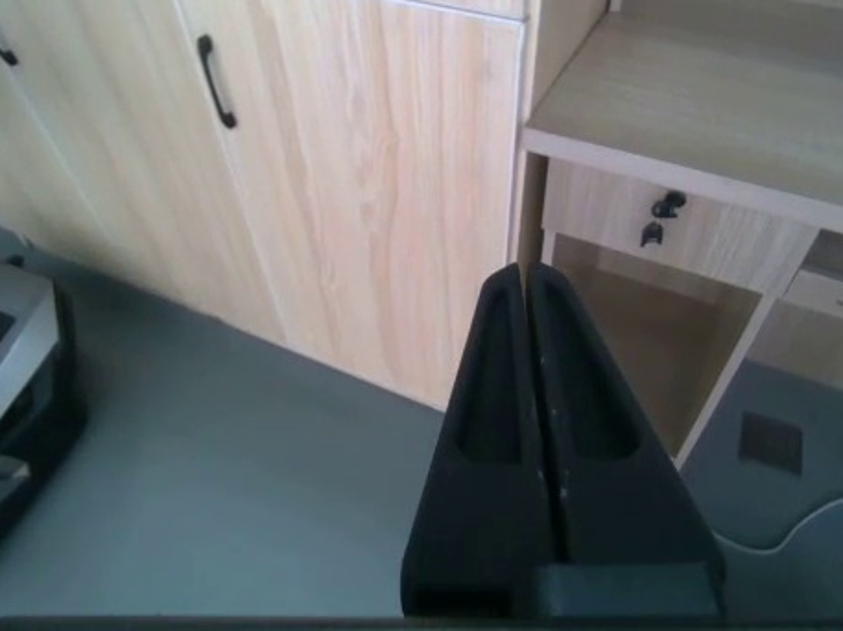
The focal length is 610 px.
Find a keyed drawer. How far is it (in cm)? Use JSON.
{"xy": [698, 235], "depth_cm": 68.0}
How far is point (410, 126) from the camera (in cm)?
71.0
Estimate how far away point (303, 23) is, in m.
0.67
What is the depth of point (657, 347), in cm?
114.9
